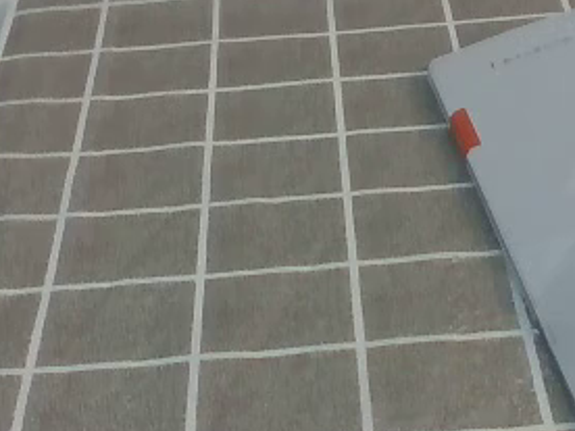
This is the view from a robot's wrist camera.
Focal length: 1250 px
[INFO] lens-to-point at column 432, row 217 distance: 423 millimeters
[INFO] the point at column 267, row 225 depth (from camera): 428 millimeters
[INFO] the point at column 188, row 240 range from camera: 426 millimeters
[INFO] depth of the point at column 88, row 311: 400 millimeters
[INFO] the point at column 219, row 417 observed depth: 355 millimeters
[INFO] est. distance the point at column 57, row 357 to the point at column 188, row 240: 66 millimeters
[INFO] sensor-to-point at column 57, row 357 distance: 384 millimeters
